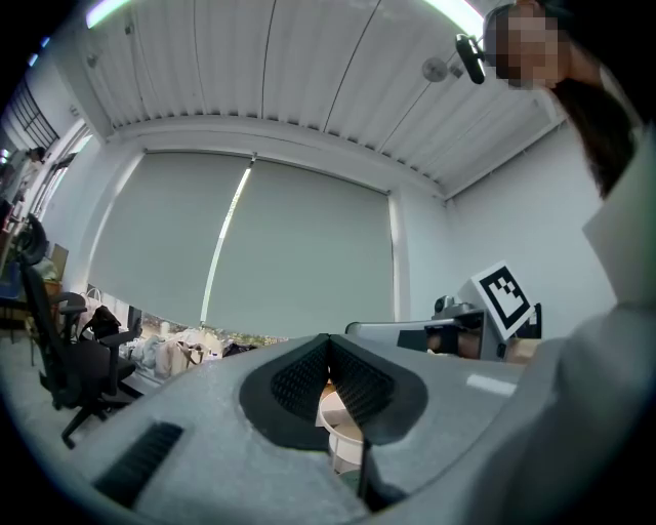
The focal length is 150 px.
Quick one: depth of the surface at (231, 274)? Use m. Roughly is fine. 1.2 m
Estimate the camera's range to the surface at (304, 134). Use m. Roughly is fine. 1.4 m
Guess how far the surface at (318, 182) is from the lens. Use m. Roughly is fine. 1.7 m
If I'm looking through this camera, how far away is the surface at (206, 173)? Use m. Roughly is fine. 1.3 m
